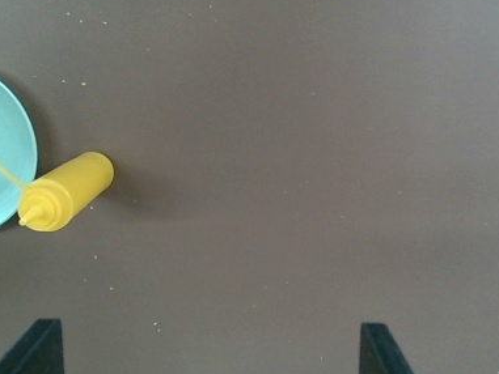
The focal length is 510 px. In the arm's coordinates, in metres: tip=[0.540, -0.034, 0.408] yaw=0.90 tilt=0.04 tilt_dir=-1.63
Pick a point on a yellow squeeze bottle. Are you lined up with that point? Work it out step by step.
Yellow squeeze bottle: pixel (68, 190)
Going straight down, the gripper lands at: (248, 153)
Gap right in the picture ~ -0.155 m
Gap up in the picture ~ -0.013 m
Picture right, in the arm's axes = (cos(yaw), sin(yaw)) = (cos(0.90), sin(0.90)) = (0.622, 0.783)
Picture up, in the arm's axes = (-sin(yaw), cos(yaw)) = (-0.783, 0.622)
Move = gap right * picture right + gap up * picture up = -0.155 * (0.622, 0.783) + (-0.013) * (-0.783, 0.622) = (-0.086, -0.129) m
New position = tip + move = (0.540, -0.034) + (-0.086, -0.129) = (0.454, -0.163) m
Distance to move = sqrt((-0.086)**2 + (-0.129)**2) = 0.155 m
Lined up (within 0.02 m)? 0.155 >= 0.02, so no
